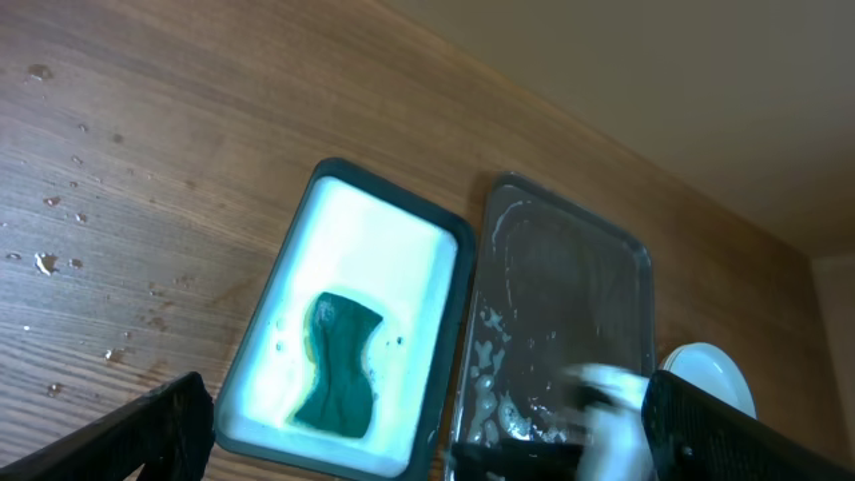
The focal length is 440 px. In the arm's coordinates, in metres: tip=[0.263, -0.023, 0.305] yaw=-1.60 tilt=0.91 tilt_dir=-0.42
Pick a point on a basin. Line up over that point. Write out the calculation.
Basin: pixel (400, 229)
Spot straight below the gripper: (258, 401)
Offset right in the picture ≈ 0.119 m
Offset up in the picture ≈ 0.177 m
Picture right, in the arm's axes = (cos(yaw), sin(yaw)) = (cos(-1.60), sin(-1.60)) = (-0.029, -1.000)
Picture up, in the arm's axes = (-sin(yaw), cos(yaw)) = (1.000, -0.029)
Move = offset right * picture right + offset up * picture up = 0.119 * (-0.029, -1.000) + 0.177 * (1.000, -0.029) = (0.174, -0.124) m
New position = tip + move = (0.263, -0.023) + (0.174, -0.124) = (0.437, -0.147) m
Length of the move = sqrt(0.174^2 + (-0.124)^2) = 0.214 m
Lined up before the move (within 0.02 m)? 0.214 >= 0.02, so no
